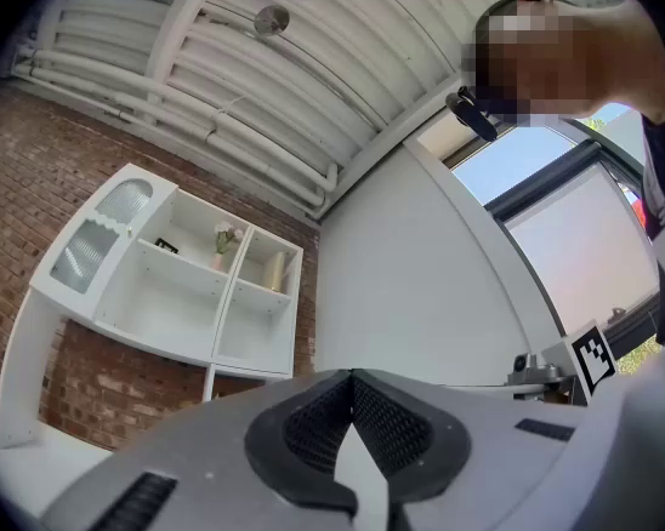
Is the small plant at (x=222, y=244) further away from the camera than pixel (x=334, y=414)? yes
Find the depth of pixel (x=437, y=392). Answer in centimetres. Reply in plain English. The depth is 6.4 cm.
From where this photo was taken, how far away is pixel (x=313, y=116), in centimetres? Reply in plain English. Looks like 134.2 cm.
